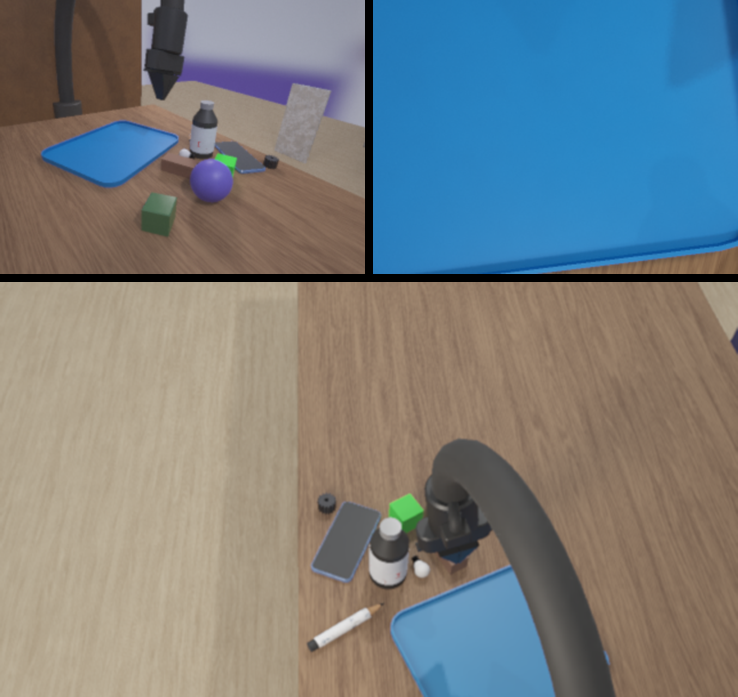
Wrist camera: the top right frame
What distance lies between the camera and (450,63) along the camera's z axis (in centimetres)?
28.6

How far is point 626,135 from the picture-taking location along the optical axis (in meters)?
0.262

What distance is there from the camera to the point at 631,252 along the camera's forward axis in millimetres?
259

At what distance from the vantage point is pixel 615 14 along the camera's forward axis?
265 millimetres

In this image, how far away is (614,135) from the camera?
0.264 meters
